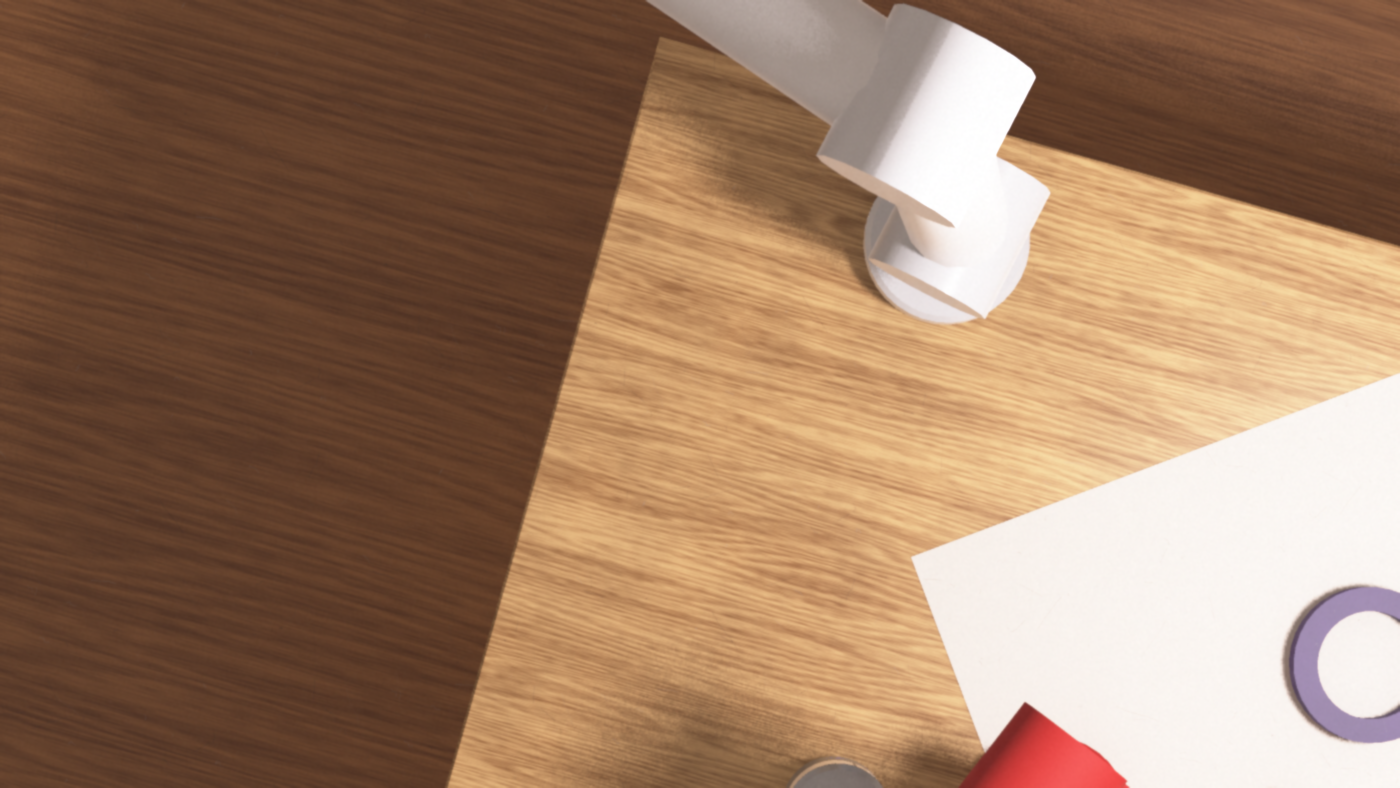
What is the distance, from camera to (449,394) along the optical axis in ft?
11.94

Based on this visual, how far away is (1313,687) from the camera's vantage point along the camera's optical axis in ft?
9.63

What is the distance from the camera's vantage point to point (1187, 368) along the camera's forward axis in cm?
296.9

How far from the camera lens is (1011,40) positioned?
3.65 meters

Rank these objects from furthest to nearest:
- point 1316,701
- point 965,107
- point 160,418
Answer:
point 160,418
point 1316,701
point 965,107

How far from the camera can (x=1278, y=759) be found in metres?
2.96

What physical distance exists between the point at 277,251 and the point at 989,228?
1134mm

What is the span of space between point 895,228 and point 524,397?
907mm

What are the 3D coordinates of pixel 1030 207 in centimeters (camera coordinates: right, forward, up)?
(22.1, 278.6, 12.5)

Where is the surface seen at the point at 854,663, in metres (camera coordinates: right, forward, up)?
(0.110, 2.961, -0.192)

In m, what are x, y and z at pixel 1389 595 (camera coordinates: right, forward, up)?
(0.486, 2.938, -0.142)

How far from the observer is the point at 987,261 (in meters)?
2.77

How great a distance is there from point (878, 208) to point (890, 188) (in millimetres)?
624

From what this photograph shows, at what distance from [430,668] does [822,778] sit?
846 mm

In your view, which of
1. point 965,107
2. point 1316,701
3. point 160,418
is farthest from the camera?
point 160,418

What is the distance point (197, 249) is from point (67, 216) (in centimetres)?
11.8

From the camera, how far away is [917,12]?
2314mm

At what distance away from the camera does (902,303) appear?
2937mm

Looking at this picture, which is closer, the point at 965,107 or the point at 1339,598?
the point at 965,107

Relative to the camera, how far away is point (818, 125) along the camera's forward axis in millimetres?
2975

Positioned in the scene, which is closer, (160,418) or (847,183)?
(847,183)

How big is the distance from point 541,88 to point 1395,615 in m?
1.04
